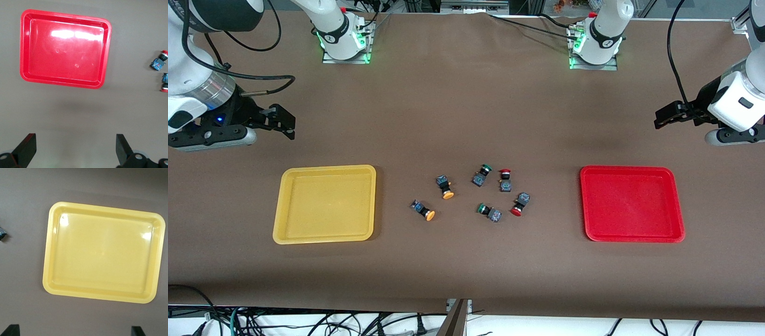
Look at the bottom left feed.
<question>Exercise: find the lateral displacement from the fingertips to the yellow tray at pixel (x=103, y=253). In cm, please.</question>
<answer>Something like 5.6 centimeters right.</answer>
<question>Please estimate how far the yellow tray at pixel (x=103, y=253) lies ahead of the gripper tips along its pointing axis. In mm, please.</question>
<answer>Looks like 414 millimeters.</answer>
